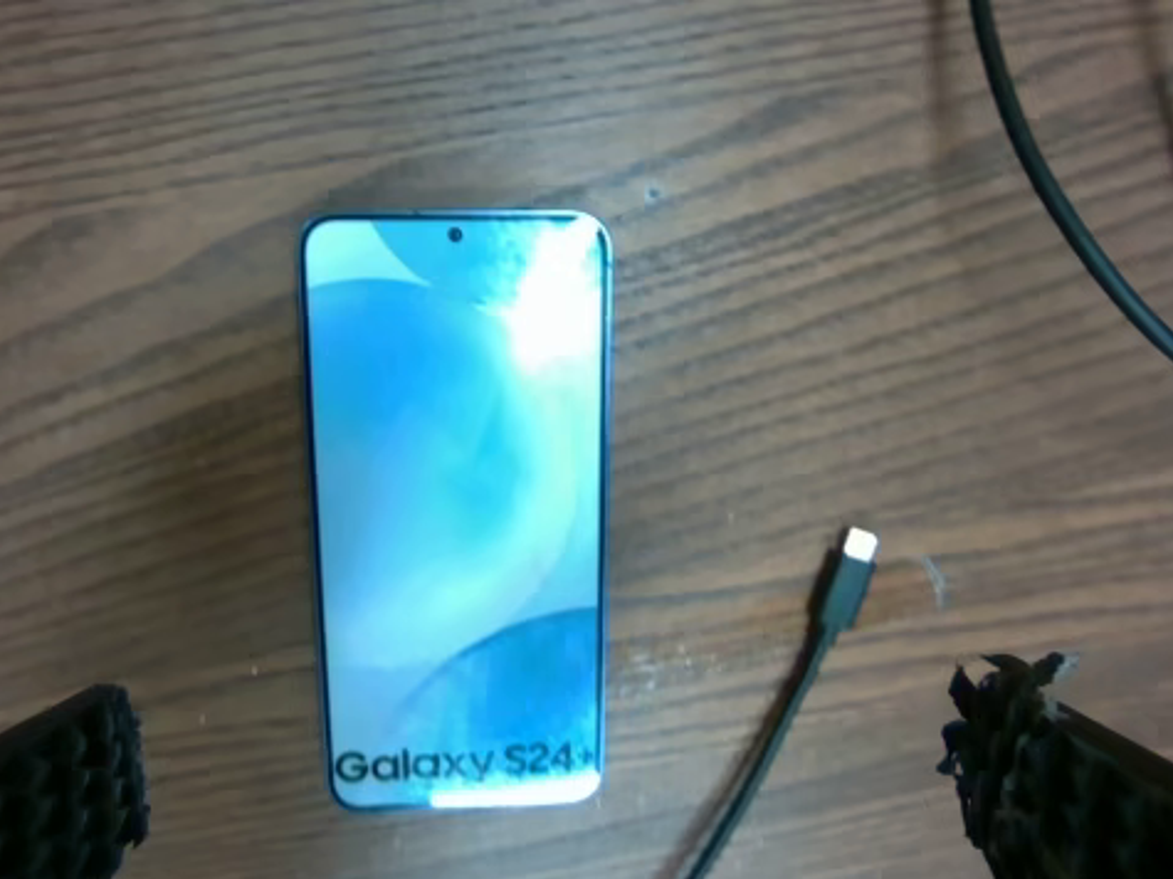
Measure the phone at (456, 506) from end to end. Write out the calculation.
Real span ≈ 15.7 cm
Edges: (456, 213), (456, 806)
Apparent span = 806 − 213 = 593 px
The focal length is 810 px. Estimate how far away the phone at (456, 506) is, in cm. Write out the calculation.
Depth = focal length × real span / apparent span = 810 × 15.7 / 593 = 21.4 cm
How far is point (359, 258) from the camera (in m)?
0.19
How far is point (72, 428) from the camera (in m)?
0.20
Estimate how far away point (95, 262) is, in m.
0.20
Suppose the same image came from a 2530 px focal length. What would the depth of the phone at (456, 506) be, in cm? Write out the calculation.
Depth = focal length × real span / apparent span = 2530 × 15.7 / 593 = 67.0 cm
